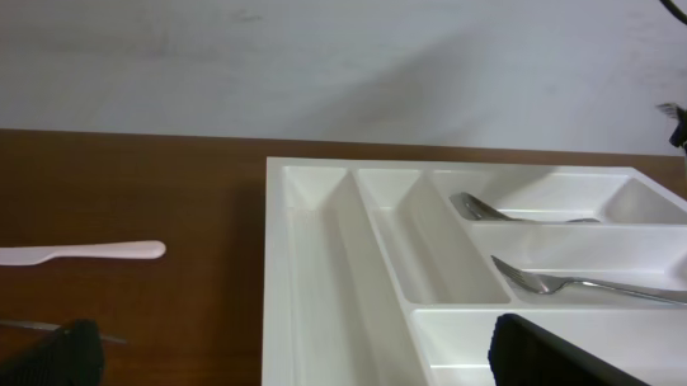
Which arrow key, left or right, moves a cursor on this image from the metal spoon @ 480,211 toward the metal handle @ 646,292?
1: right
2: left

1

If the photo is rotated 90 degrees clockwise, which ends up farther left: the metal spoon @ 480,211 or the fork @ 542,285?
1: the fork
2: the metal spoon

1

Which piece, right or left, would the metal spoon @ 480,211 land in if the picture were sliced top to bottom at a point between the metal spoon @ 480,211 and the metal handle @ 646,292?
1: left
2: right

1

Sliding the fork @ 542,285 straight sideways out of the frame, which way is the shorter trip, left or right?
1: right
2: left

1

